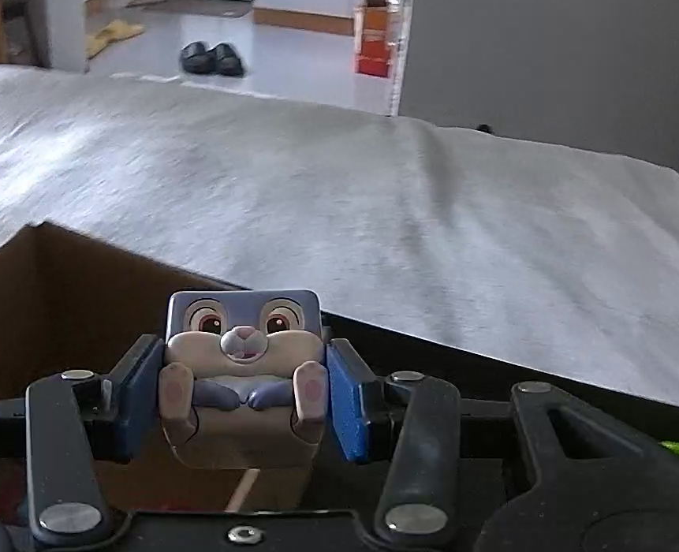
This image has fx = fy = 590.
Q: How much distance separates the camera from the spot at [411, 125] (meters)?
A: 0.604m.
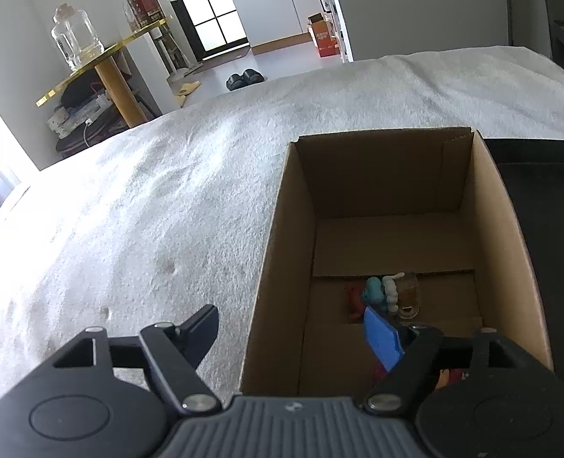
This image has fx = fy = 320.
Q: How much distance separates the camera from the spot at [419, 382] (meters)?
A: 0.064m.
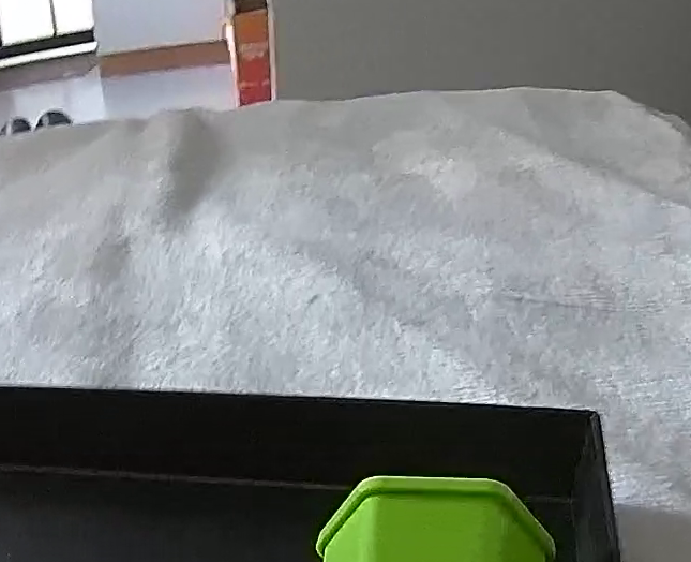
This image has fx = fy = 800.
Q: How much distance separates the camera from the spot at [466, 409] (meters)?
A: 0.199m.
